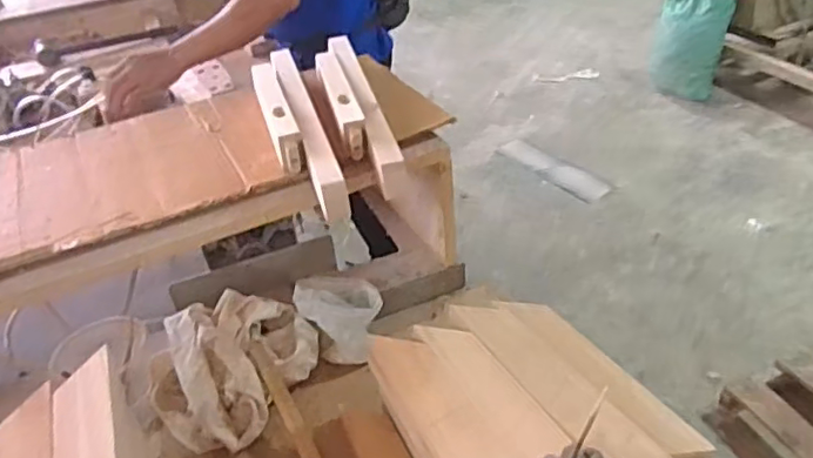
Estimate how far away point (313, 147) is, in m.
0.88
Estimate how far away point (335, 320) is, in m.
0.94
